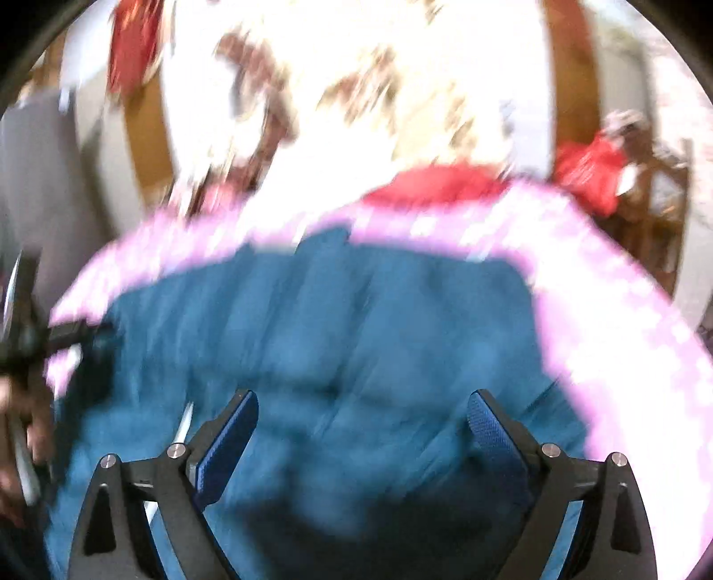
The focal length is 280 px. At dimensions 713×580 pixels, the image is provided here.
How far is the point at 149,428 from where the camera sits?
16.4cm

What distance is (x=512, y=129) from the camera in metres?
0.829

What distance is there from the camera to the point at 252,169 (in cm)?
82.0

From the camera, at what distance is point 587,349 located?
0.701ft

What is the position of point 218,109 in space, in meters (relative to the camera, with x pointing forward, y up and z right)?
(0.847, 0.928, -0.627)

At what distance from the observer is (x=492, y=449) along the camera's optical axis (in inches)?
3.35

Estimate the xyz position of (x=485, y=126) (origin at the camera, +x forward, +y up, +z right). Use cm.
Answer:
(64.1, 59.9, 40.2)

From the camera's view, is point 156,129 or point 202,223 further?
point 156,129

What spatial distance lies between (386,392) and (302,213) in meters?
0.552

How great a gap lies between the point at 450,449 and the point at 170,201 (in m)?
1.209

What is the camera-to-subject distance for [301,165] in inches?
29.68

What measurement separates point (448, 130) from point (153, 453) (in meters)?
1.171

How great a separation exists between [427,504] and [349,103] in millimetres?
1071

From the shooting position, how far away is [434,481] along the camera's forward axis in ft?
0.429

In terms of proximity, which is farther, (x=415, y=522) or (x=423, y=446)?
(x=423, y=446)

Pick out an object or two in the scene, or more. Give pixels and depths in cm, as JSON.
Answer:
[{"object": "red cushion", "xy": [437, 188], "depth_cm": 59.0}]

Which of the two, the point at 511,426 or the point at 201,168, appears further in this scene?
the point at 201,168

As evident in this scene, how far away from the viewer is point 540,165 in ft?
2.969
